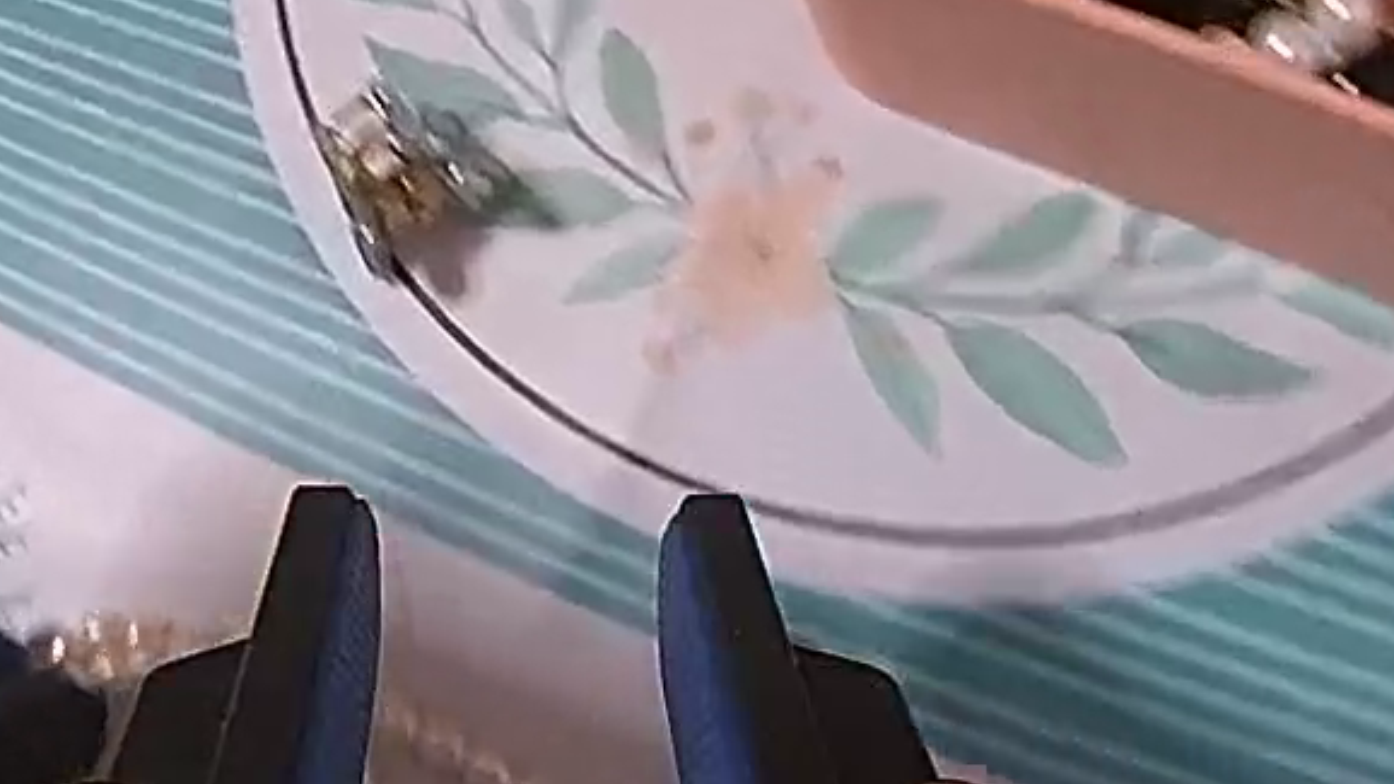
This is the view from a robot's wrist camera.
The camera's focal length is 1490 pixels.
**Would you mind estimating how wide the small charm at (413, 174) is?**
1.8 centimetres

